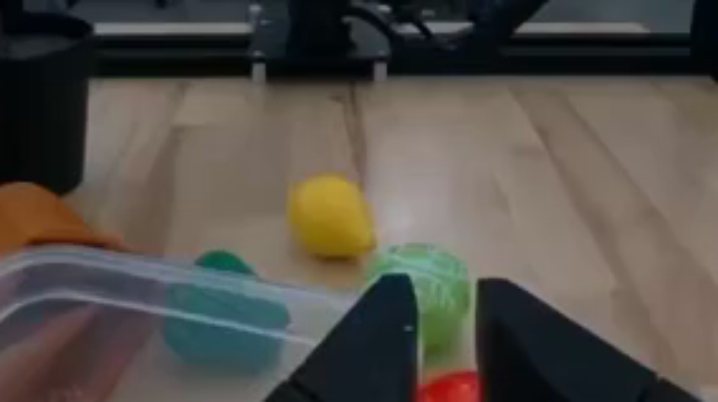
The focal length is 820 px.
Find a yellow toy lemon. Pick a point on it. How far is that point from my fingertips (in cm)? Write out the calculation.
Where the fingertips would meet: pixel (448, 323), depth: about 11.0 cm
Yellow toy lemon: pixel (329, 213), depth: about 43.4 cm
Ahead = object depth - fingertip depth = 43.4 - 11.0 = 32.4 cm
Right of the fingertips: about -3.2 cm
Down from the fingertips: about -0.1 cm
Distance = sqrt(ahead^2 + right^2 + down^2) = sqrt(32.4^2 + (-3.2)^2 + (-0.1)^2) = 32.6 cm
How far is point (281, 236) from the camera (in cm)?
47.3
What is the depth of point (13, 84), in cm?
45.8
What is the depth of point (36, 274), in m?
0.316
